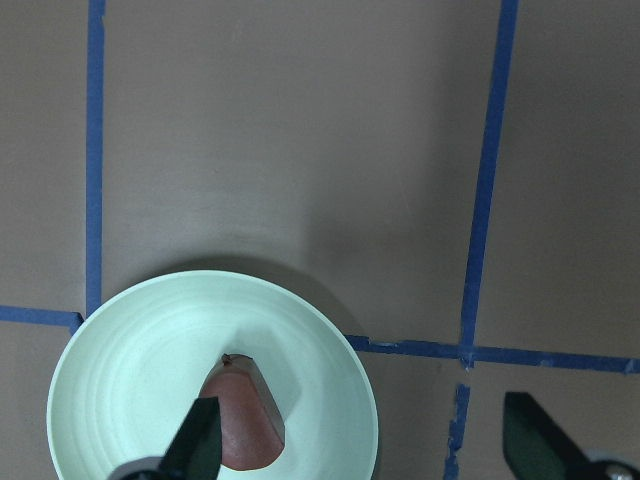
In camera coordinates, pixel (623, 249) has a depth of 28.8 cm.
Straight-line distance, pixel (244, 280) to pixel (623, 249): 23.4 cm.
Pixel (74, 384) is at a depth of 28.4 cm.
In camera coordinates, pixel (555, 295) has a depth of 29.3 cm.
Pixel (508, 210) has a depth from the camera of 28.6 cm.
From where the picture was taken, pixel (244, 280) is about 26.6 cm away.
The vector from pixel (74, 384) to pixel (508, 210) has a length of 28.7 cm.
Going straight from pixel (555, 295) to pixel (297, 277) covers 16.3 cm.
